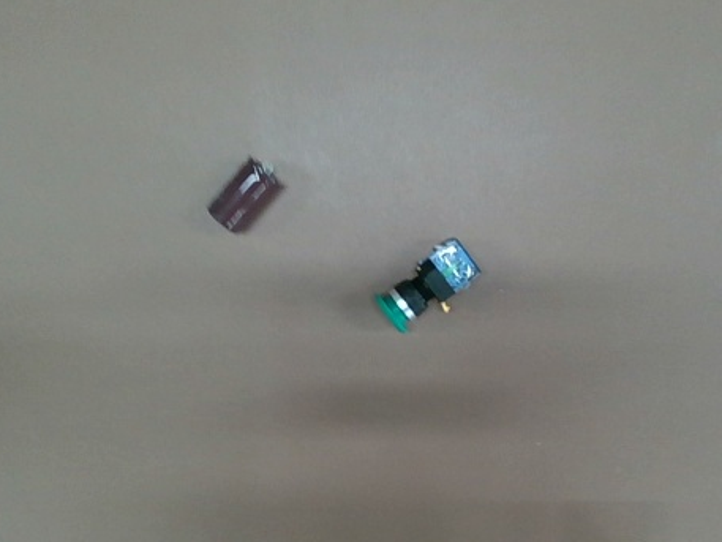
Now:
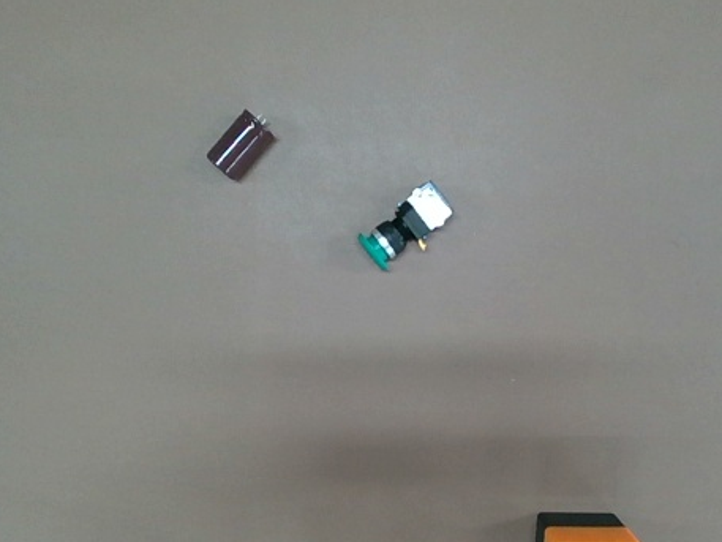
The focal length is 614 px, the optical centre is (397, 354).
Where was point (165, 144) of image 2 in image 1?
[160, 193]
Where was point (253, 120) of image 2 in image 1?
[258, 169]
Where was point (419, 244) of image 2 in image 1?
[442, 306]
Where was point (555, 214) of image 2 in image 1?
[591, 271]
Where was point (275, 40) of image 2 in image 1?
[283, 77]
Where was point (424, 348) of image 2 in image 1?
[444, 412]
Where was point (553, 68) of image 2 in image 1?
[595, 111]
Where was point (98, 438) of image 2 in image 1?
[96, 502]
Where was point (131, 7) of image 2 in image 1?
[119, 38]
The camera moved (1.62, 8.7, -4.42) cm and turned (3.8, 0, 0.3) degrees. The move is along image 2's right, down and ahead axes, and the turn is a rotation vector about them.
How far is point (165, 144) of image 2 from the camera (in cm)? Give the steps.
Match in image 1: (160, 193)
Lens distortion: small
Corrected for the turn = (160, 193) rotated by (-3.8, 0, -0.3) degrees = (163, 237)
Shift in y = 237 - 144 = 93 px
Pixels from centre = 237 - 354 = -117 px
Depth = (focal length * move down - pixels from centre * move ahead) / shift = (614 * 8.7 - (-117) * (-4.42)) / 93 = (5341.8 - 517.14) / 93 = 4824.66 / 93 = 51.9 cm
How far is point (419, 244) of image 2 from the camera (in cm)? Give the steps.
Match in image 1: (442, 306)
Lens distortion: small
Corrected for the turn = (442, 306) rotated by (-3.8, 0, -0.3) degrees = (442, 347)
Shift in y = 347 - 244 = 103 px
Pixels from centre = 347 - 354 = -7 px
Depth = (focal length * move down - pixels from centre * move ahead) / shift = (614 * 8.7 - (-7) * (-4.42)) / 103 = (5341.8 - 30.94) / 103 = 5310.86 / 103 = 51.6 cm
